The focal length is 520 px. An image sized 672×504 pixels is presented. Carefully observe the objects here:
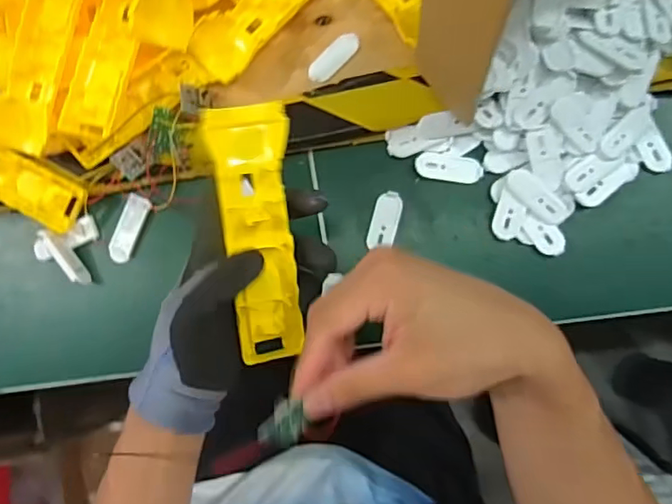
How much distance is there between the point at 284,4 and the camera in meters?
0.404

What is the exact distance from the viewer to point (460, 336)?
0.282m

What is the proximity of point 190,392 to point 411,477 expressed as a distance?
0.257 metres

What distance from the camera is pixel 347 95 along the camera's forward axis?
42.0 centimetres

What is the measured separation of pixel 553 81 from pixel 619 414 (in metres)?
0.935

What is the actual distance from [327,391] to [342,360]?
0.027m

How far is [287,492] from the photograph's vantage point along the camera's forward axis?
45.9 cm

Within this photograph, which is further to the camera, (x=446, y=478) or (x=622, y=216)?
(x=446, y=478)

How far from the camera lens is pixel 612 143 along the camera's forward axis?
0.409m

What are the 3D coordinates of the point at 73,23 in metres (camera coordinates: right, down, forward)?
(-0.210, -0.182, 0.373)

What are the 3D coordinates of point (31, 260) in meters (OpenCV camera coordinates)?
(-0.269, 0.009, 0.427)

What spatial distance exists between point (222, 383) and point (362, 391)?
111mm

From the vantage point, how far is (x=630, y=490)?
1.185 feet

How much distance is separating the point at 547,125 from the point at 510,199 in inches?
2.31

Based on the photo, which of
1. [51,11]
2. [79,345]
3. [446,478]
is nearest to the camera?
[51,11]

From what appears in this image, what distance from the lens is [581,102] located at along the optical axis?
400 mm

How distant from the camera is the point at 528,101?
39.9 centimetres

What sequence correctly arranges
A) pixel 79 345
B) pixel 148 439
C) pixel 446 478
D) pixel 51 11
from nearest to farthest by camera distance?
pixel 148 439 < pixel 51 11 < pixel 79 345 < pixel 446 478

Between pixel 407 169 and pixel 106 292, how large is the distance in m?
0.274

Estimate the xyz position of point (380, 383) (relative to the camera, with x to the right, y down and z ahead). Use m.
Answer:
(0.020, 0.067, 0.291)

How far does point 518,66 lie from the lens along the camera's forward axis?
0.376 meters

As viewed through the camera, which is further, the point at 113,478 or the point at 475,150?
the point at 475,150

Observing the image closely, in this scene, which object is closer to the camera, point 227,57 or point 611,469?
point 611,469
